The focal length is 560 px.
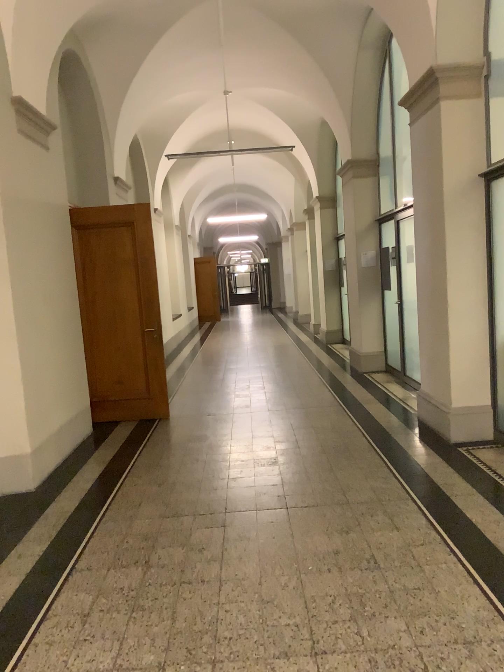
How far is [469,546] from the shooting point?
116 inches

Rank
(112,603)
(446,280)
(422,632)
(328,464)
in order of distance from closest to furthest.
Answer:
(422,632) < (112,603) < (328,464) < (446,280)

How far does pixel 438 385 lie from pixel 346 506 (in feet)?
5.68

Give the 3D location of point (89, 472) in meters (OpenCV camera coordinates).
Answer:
(-1.32, 1.12, 4.50)

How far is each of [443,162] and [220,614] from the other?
376cm

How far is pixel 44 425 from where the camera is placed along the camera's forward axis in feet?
15.0

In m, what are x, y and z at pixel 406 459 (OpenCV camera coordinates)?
(1.18, 0.96, 4.30)

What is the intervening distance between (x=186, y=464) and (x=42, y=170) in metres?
2.84

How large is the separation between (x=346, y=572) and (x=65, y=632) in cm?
133

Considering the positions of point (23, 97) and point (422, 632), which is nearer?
point (422, 632)

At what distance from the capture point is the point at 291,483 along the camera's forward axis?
400cm

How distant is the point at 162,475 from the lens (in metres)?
4.34

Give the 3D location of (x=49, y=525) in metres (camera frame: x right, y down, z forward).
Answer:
(-1.30, 1.22, 3.58)

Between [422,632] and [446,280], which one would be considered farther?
[446,280]

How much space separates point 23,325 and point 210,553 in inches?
90.5

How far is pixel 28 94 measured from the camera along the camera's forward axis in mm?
4617

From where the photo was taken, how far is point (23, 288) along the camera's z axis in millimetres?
4285

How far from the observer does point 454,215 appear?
457cm

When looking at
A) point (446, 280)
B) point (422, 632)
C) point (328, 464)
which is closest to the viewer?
point (422, 632)

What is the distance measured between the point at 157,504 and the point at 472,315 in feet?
9.58

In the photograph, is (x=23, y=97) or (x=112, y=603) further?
(x=23, y=97)

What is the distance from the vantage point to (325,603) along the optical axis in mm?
2529

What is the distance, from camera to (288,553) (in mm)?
2998
